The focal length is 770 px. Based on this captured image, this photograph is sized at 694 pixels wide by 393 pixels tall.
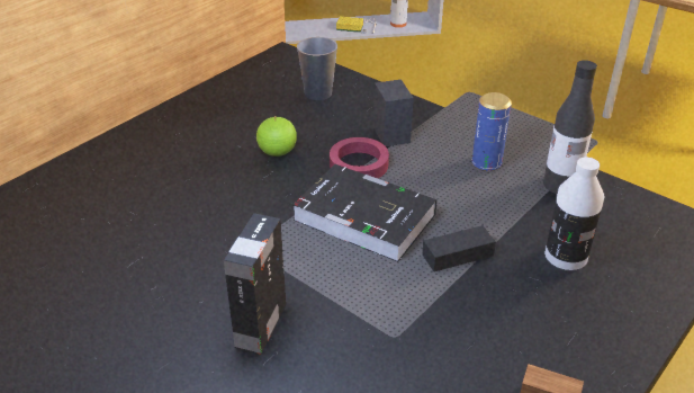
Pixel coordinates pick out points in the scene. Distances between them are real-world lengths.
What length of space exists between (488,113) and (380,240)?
299mm

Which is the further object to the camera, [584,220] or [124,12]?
[124,12]

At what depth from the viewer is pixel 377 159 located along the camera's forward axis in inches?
54.62

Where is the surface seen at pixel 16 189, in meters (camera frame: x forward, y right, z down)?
(1.314, -0.572, -0.012)

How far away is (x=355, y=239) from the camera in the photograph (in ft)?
3.933

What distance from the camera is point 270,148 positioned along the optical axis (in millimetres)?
1358

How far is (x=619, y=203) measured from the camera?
1.290 metres

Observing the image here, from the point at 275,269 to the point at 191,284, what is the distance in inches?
7.09

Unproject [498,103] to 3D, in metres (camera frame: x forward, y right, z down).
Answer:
(1.285, 0.253, -0.156)

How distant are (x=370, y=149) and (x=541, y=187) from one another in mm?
307

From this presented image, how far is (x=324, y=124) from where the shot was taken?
1479 millimetres

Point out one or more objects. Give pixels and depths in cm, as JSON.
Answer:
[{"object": "bottle", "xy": [575, 217], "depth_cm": 110.3}, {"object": "book", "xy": [366, 212], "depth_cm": 121.7}, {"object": "box", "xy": [393, 113], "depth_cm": 137.6}]

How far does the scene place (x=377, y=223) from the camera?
1.195 m

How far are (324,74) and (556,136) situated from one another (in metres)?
0.482

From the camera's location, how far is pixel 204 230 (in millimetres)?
1232

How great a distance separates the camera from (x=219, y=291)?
3.690 feet

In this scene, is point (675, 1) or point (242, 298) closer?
point (242, 298)
